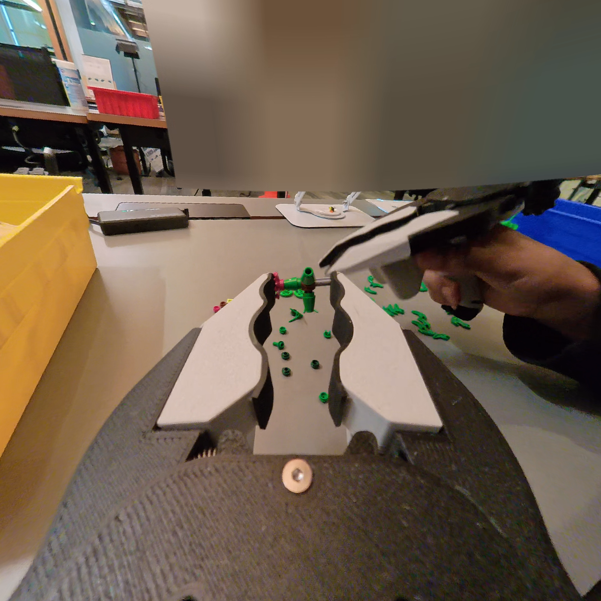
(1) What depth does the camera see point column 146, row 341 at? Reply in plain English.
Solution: Judging by eye, point column 146, row 341 is 23.5 centimetres from the camera.
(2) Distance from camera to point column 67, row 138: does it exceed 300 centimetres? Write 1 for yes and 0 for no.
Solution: 0
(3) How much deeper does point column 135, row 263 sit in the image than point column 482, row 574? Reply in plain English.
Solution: The depth gap between point column 482, row 574 and the farther point column 135, row 263 is 30.5 centimetres.
